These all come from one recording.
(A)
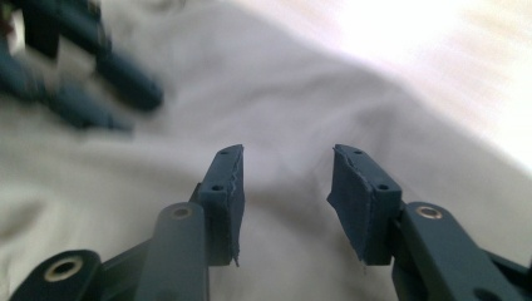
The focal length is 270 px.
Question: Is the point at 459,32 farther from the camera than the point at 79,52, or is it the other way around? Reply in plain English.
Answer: As for the point at 459,32 and the point at 79,52, the farther away is the point at 459,32.

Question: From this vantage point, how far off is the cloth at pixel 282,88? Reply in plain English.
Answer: The picture puts the cloth at pixel 282,88 at a depth of 184mm.

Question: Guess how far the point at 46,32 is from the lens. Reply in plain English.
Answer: In this image, the depth of the point at 46,32 is roughly 156mm.

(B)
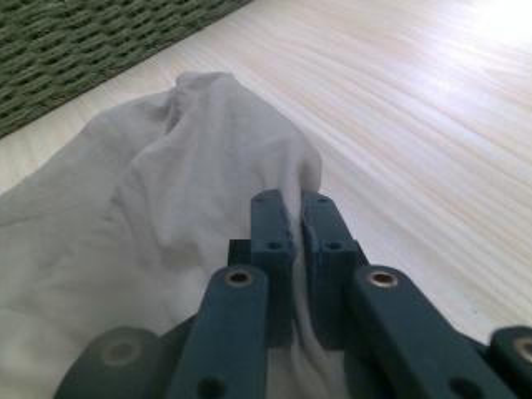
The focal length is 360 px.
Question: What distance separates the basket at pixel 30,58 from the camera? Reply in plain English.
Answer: The basket at pixel 30,58 sits 280mm from the camera.

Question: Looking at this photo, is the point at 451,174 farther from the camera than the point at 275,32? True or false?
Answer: false

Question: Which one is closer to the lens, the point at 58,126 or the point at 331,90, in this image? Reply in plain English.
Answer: Of the point at 58,126 and the point at 331,90, the shallower in depth is the point at 331,90.

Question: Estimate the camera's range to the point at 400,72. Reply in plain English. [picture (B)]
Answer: The z-distance from the camera to the point at 400,72 is 252mm.

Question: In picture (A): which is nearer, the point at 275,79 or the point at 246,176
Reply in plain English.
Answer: Depth-wise, of the point at 275,79 and the point at 246,176, the nearer is the point at 246,176.

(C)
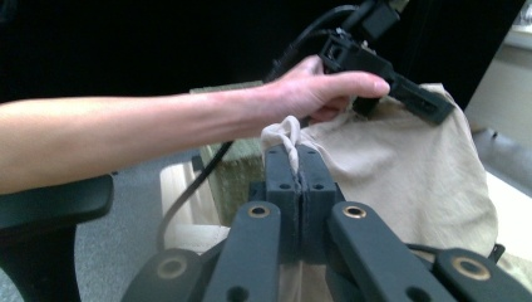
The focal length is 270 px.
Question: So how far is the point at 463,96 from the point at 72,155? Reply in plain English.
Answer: The distance of the point at 463,96 from the point at 72,155 is about 1551mm.

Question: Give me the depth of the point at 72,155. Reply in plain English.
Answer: As far as I can tell, the point at 72,155 is 236mm from the camera.

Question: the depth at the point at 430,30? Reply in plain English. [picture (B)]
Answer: The point at 430,30 has a depth from the camera of 275mm.

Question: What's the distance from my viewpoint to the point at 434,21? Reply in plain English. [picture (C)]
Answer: The point at 434,21 appears at a camera distance of 1326mm.

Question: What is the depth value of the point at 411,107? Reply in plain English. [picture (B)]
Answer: Seen from the camera, the point at 411,107 lies at a depth of 229mm.

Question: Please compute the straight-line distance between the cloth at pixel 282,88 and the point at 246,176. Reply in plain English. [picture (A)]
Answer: Between the cloth at pixel 282,88 and the point at 246,176, the distance is 69mm.

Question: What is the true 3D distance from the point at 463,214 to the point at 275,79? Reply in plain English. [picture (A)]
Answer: Measured in 3D, the distance from the point at 463,214 to the point at 275,79 is 133mm.

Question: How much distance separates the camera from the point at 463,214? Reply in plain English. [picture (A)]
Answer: The depth of the point at 463,214 is 133mm.

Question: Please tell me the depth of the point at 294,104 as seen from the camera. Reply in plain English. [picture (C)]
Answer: From where the picture was taken, the point at 294,104 is about 256mm away.

